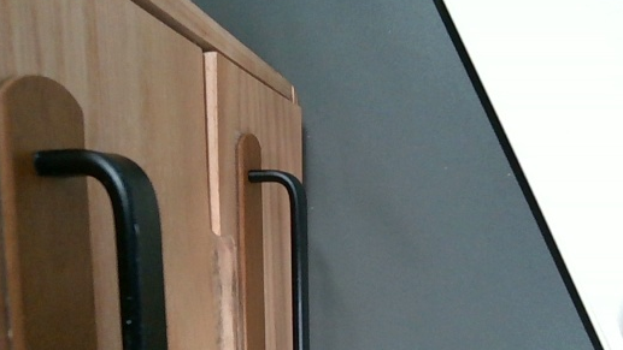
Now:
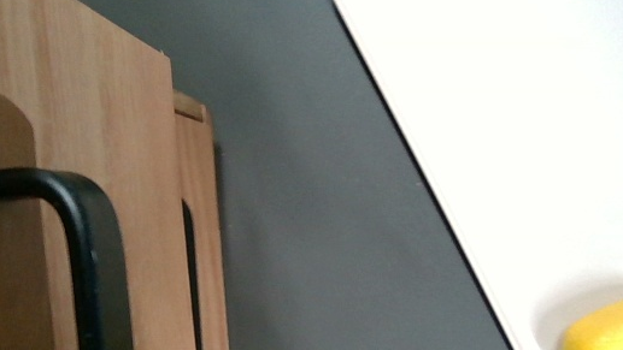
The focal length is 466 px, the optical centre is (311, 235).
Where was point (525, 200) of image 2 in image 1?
[622, 195]
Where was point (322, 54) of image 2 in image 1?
[417, 40]
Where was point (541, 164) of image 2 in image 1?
out of view
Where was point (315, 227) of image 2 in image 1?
[399, 214]
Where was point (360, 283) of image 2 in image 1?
[443, 271]
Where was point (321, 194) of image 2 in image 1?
[407, 180]
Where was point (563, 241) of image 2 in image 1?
out of view
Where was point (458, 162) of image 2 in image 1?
[553, 154]
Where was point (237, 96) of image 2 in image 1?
[327, 79]
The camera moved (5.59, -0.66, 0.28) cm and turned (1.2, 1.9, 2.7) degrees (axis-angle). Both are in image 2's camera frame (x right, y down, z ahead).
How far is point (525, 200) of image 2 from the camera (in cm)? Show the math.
In image 1: (622, 195)
Lens distortion: small
Without the rotation = (622, 195) rotated by (-1.2, -1.9, -2.7) degrees = (598, 192)
Disparity in x = 598 - 525 = 73 px
Pixels from centre = 598 - 311 = 287 px
Depth = (focal length * move right - pixels from centre * move ahead) / disparity = (466 * 5.59 - 287 * 0.28) / 73 = (2604.94 - 80.36) / 73 = 2524.58 / 73 = 34.6 cm
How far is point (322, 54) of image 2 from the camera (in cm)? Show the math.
In image 1: (417, 40)
Lens distortion: small
Without the rotation = (417, 40) rotated by (-1.2, -1.9, -2.7) degrees = (391, 48)
Disparity in x = 391 - 322 = 69 px
Pixels from centre = 391 - 311 = 80 px
Depth = (focal length * move right - pixels from centre * move ahead) / disparity = (466 * 5.59 - 80 * 0.28) / 69 = (2604.94 - 22.4) / 69 = 2582.54 / 69 = 37.4 cm
